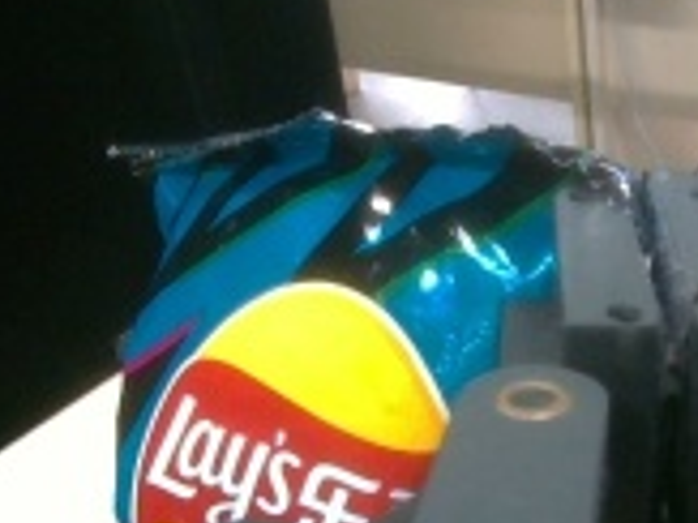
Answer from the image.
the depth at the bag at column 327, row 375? 13.9 centimetres from the camera.
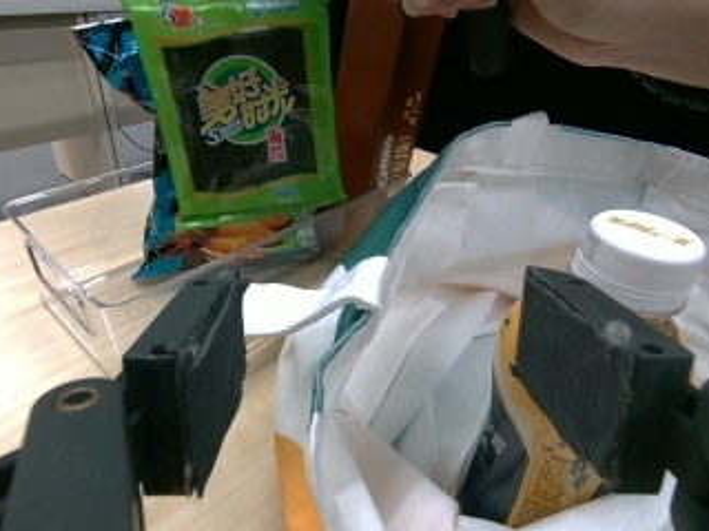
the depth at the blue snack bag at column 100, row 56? 30.9 centimetres from the camera.
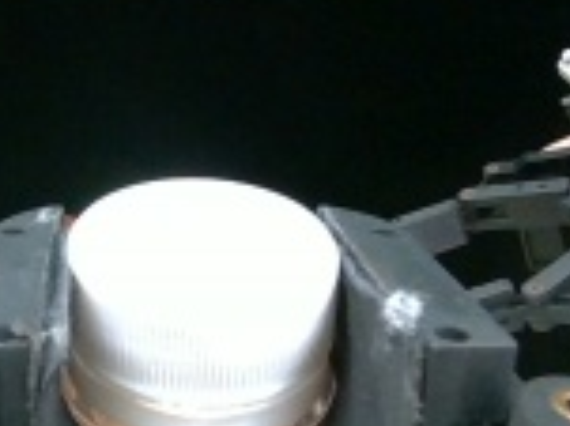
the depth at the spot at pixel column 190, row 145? 128.9 centimetres from the camera.
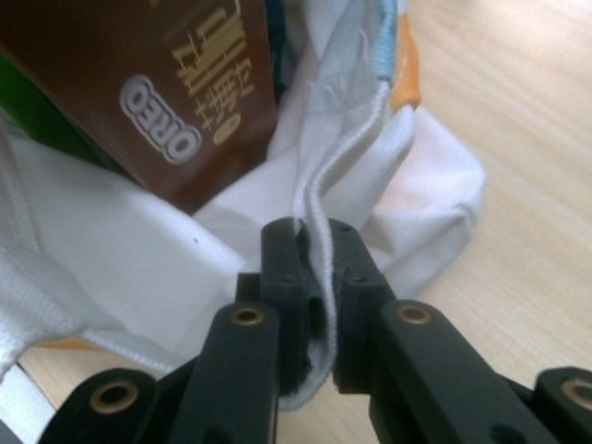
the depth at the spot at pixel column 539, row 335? 16.0 centimetres from the camera.
